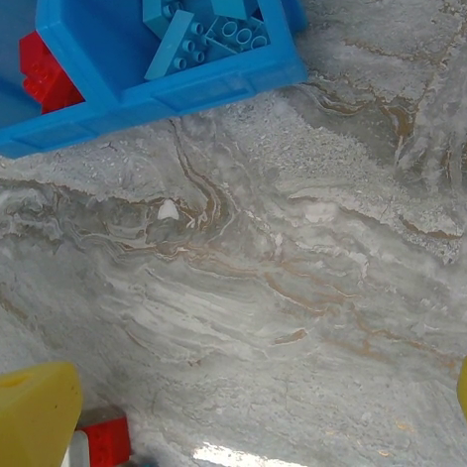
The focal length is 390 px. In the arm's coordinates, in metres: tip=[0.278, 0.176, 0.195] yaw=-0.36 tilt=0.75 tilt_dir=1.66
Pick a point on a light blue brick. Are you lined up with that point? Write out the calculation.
Light blue brick: at (238, 5)
Where the gripper would land if it went straight down: (373, 336)
Error right in the picture ≈ -0.072 m
Error up in the picture ≈ 0.243 m
Picture right, in the arm's axes = (cos(yaw), sin(yaw)) = (cos(-0.36), sin(-0.36)) = (0.936, -0.352)
Picture up, in the arm's axes = (-sin(yaw), cos(yaw)) = (0.352, 0.936)
Move = error right × picture right + error up × picture up = -0.072 × (0.936, -0.352) + 0.243 × (0.352, 0.936) = (0.018, 0.253) m
New position = tip + move = (0.278, 0.176) + (0.018, 0.253) = (0.296, 0.429) m
Length of the move = √(0.018² + 0.253²) = 0.254 m
Lined up (within 0.02 m)? 0.254 ≥ 0.02, so no
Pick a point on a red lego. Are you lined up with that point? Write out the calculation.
Red lego: at (49, 84)
Where the gripper would land if it went straight down: (373, 336)
Error right in the picture ≈ -0.259 m
Error up in the picture ≈ 0.222 m
Picture right, in the arm's axes = (cos(yaw), sin(yaw)) = (cos(-0.36), sin(-0.36)) = (0.936, -0.352)
Picture up, in the arm's axes = (-sin(yaw), cos(yaw)) = (0.352, 0.936)
Move = error right × picture right + error up × picture up = -0.259 × (0.936, -0.352) + 0.222 × (0.352, 0.936) = (-0.164, 0.299) m
New position = tip + move = (0.278, 0.176) + (-0.164, 0.299) = (0.114, 0.475) m
Length of the move = √((-0.164)² + 0.299²) = 0.341 m
Lined up (within 0.02 m)? 0.341 ≥ 0.02, so no
